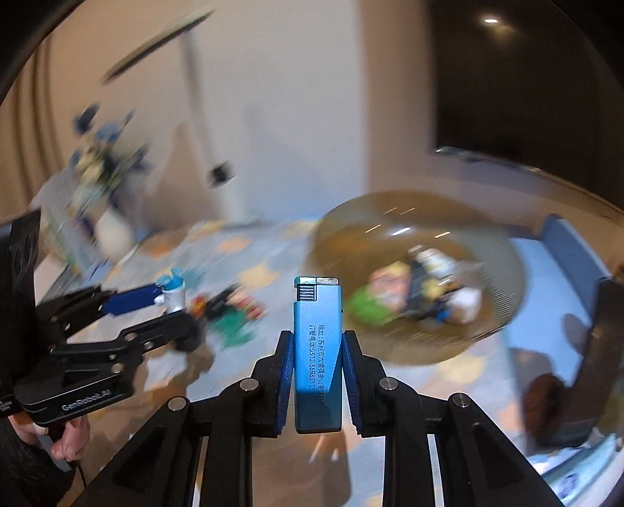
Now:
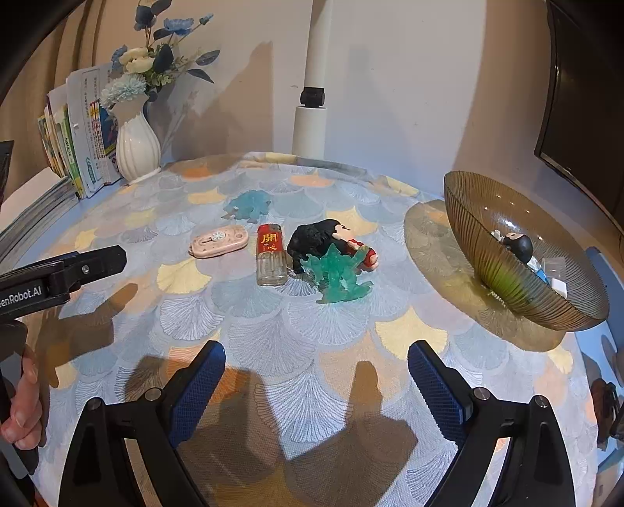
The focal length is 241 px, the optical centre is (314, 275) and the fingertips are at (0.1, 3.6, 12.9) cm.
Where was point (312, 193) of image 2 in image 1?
[232, 258]
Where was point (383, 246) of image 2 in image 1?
[278, 293]
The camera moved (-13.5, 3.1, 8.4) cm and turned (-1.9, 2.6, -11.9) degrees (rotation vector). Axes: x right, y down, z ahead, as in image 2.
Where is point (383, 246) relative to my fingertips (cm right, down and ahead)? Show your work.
Match in image 1: (278, 293)
Lens distortion: small
With the camera's turn undone = (278, 293) rotated by (1.9, -2.6, 11.9) degrees = (265, 276)
Shift in x = 265 - 383 = -118 px
Pixels from centre = 265 - 314 = -49 px
Depth = (focal length × move right - pixels from centre × move ahead) / shift = (241 × (-13.5) - (-49) × 8.4) / (-118) = (-3253.5 - (-411.6)) / (-118) = -2841.9 / (-118) = 24.1 cm
Right of the camera ≈ 7.1 cm
Down from the camera ≈ -3.1 cm
Offset = (right, down, depth) - fingertips = (7.1, -3.1, 24.1) - (0.1, 3.6, 12.9) = (7.0, -6.7, 11.2) cm
Between the fingers? no
